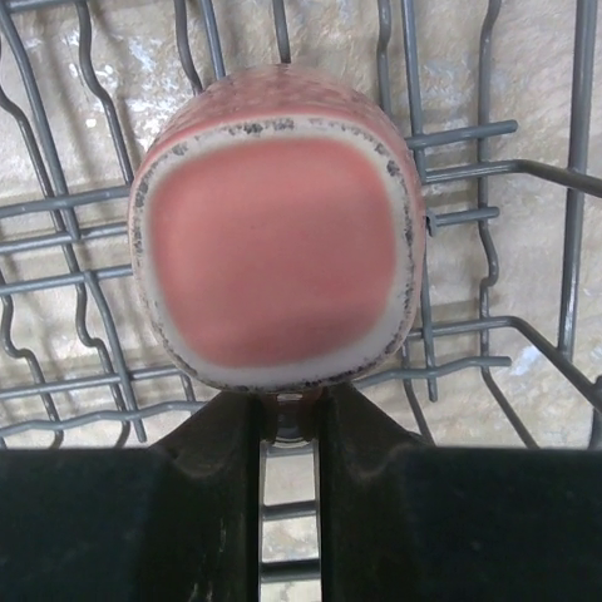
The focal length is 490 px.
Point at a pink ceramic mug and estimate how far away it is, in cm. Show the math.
Location: (279, 212)
Opposite edges: (131, 237), (423, 219)
Span in pixels = sqrt((423 - 131)^2 + (237 - 219)^2) = 293 px
Actual span ≈ 4.6 cm
Distance from the camera = focal length * actual span / span in pixels = 490 * 4.6 / 293 = 7.7 cm
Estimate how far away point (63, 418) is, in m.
0.207
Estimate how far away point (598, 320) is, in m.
0.194
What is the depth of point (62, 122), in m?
0.161
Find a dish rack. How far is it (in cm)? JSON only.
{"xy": [58, 203], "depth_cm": 16.6}
